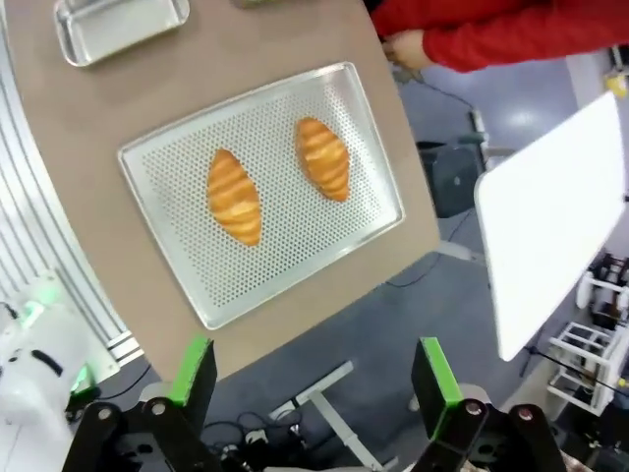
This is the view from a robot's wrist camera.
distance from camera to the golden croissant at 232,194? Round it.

Around 48 centimeters.

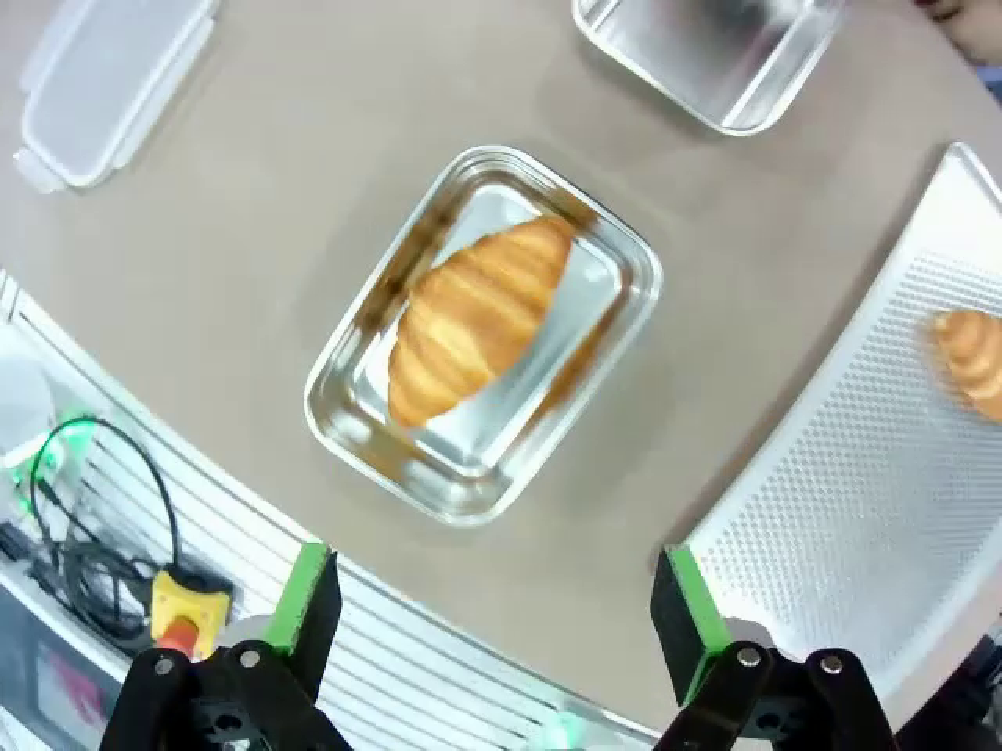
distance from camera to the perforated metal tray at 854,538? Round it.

Around 37 centimeters.

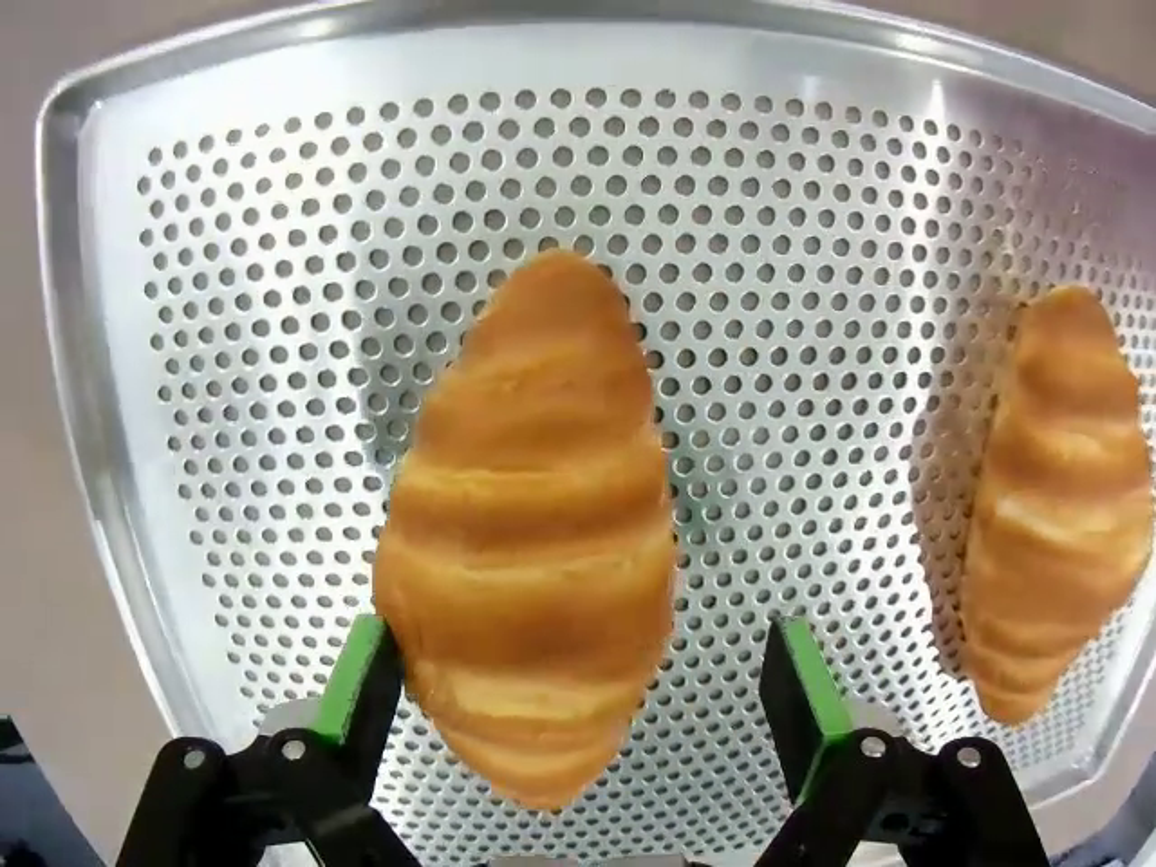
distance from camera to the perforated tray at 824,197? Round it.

Around 15 centimeters.

